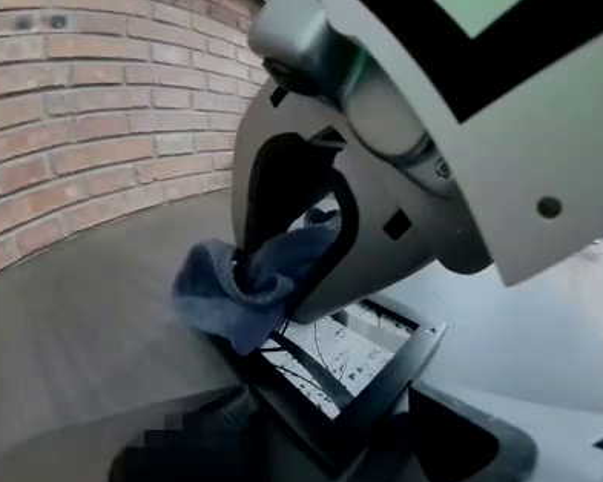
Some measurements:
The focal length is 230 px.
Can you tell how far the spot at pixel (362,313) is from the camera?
15.1cm
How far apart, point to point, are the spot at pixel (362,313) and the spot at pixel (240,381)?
9.1cm
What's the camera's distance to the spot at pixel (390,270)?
9.7cm
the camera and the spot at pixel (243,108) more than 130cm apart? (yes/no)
no
